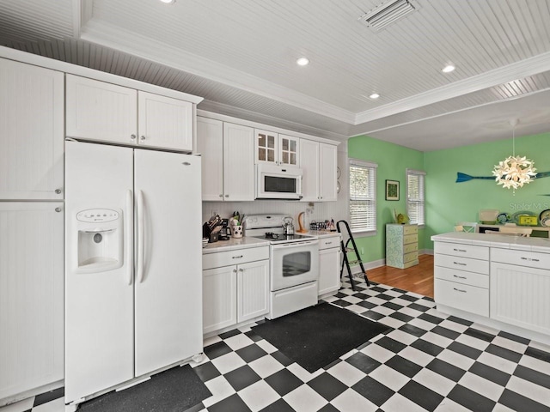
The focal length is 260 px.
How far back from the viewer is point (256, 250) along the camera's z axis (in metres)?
2.95

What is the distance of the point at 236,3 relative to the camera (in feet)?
6.05

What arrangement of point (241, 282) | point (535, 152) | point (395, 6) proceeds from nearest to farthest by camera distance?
point (395, 6)
point (241, 282)
point (535, 152)

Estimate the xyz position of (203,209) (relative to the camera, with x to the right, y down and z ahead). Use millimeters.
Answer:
(-869, 47, 3174)

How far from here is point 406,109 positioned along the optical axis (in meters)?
3.55

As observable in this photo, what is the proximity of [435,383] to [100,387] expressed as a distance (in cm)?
248

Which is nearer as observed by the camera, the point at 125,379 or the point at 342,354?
the point at 125,379

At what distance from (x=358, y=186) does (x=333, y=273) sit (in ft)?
6.72

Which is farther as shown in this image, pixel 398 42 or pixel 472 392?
pixel 398 42

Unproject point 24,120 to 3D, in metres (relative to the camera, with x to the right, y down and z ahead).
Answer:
(-1.70, -0.58, 1.78)

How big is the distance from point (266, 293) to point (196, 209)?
4.48 ft

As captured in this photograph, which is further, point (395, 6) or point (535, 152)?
point (535, 152)

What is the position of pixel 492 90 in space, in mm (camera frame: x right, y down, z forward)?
(2457, -1303, 2955)

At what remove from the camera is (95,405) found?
71.5 inches

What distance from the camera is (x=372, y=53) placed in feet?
8.09

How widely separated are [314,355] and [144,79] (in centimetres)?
314

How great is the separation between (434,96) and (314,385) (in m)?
3.46

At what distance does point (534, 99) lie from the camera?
3.25m

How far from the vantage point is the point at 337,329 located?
2.87 meters

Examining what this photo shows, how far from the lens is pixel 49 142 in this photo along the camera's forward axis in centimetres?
187

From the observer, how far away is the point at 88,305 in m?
1.84

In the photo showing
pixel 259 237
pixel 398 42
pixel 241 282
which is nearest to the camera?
pixel 398 42

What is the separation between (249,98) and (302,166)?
47.9 inches
